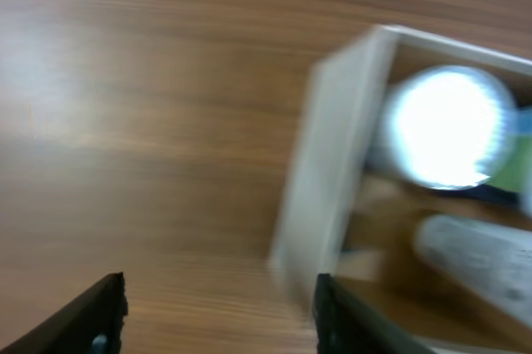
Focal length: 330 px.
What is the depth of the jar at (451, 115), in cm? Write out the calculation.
True size ~ 7.9 cm
Opposite edges: (430, 188), (466, 66)
Apparent size = sqrt((466 - 430)**2 + (188 - 66)**2) = 127 px
Distance = focal length * true size / apparent size = 330 * 7.9 / 127 = 20.5 cm
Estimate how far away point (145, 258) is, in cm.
28.7
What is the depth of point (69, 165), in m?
0.273
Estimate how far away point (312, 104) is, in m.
0.282
